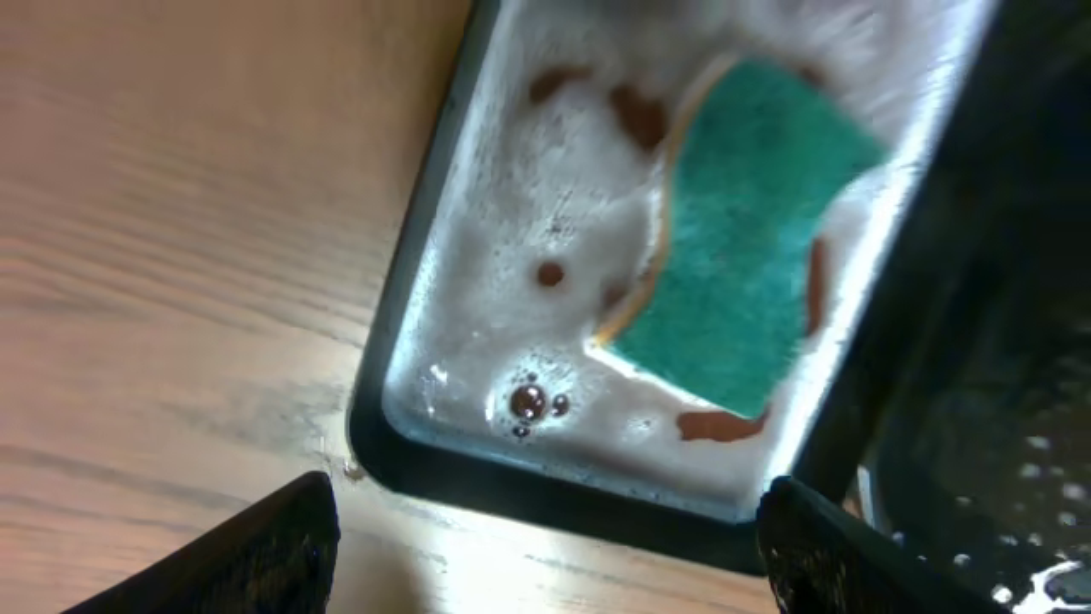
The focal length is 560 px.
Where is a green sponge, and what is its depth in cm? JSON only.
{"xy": [771, 150], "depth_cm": 18.6}
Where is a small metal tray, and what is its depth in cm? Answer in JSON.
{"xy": [600, 478], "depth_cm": 22.7}
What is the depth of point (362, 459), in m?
0.184
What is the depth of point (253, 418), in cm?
21.4
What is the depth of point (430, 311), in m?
0.204
